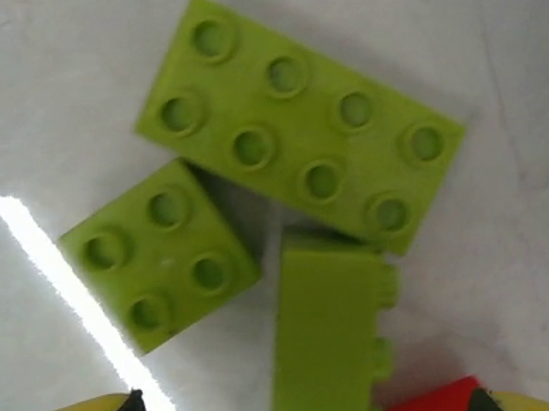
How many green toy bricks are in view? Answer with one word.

Three

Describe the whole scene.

Several green toy building bricks sit close together on a pale, greyish surface, some with their round studs facing up and one lying on its side. Part of a red object and two yellow tips show at the bottom edge. A bright white streak of light crosses the surface on the left.

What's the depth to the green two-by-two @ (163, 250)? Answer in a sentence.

The camera sees the green two-by-two @ (163, 250) at a depth of 11.7 cm.

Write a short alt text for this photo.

Green toy building bricks lie close together on a pale surface, with part of a red object at the bottom edge.

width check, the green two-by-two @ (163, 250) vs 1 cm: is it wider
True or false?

true

